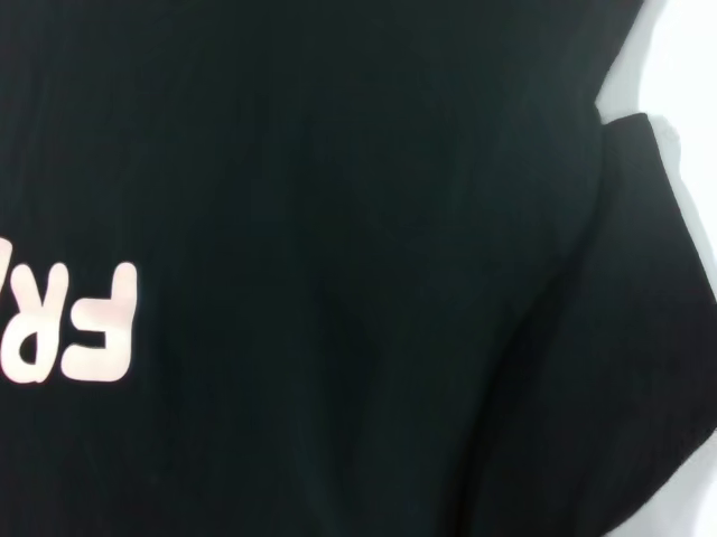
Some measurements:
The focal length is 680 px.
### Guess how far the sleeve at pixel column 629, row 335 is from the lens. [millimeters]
193 millimeters

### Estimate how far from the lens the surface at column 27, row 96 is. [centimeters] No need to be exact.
33 centimeters

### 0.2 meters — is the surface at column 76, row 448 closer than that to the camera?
No

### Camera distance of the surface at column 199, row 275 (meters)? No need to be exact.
0.26 meters

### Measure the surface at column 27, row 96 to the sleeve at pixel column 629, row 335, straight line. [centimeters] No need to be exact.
29 centimeters

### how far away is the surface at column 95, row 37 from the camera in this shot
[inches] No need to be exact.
13 inches

